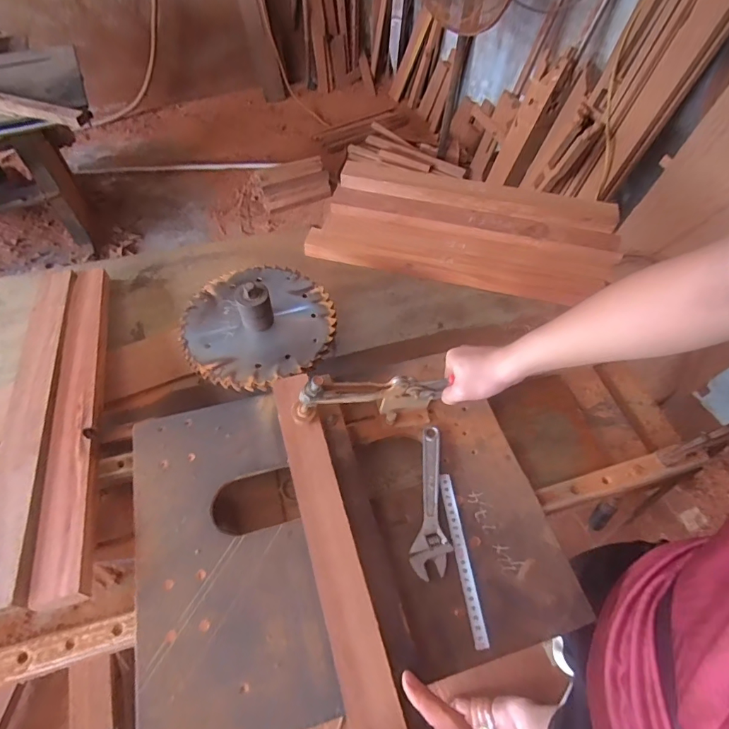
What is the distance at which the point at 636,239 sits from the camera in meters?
1.41

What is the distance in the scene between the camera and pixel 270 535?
560 mm

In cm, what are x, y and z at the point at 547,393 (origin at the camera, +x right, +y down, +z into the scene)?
(30.4, 4.9, 74.4)

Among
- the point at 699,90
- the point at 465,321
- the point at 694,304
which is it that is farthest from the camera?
the point at 699,90

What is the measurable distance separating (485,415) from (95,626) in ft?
1.84

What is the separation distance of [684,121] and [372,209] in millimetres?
1227

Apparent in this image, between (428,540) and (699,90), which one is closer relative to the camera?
(428,540)

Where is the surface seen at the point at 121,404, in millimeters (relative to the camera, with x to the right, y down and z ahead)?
(-386, 63, 713)

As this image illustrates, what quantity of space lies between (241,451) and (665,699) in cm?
52.2

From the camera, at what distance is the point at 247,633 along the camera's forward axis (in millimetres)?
500

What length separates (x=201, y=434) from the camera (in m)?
0.63

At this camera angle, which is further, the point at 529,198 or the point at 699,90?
the point at 699,90

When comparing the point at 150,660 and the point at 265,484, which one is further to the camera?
the point at 265,484

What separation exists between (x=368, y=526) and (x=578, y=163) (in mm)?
1481

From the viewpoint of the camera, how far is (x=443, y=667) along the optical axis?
479 millimetres

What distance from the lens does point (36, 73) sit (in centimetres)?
140.2

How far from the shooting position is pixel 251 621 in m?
0.51

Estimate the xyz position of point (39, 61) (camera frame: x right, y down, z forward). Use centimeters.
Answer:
(-104.9, -97.6, 144.6)

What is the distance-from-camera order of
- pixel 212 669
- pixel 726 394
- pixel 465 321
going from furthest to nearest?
pixel 726 394, pixel 465 321, pixel 212 669

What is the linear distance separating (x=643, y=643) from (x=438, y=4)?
2.27 meters

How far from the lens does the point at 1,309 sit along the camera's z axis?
0.84 meters

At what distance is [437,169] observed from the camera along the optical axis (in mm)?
2261

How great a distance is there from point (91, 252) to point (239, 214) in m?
0.71
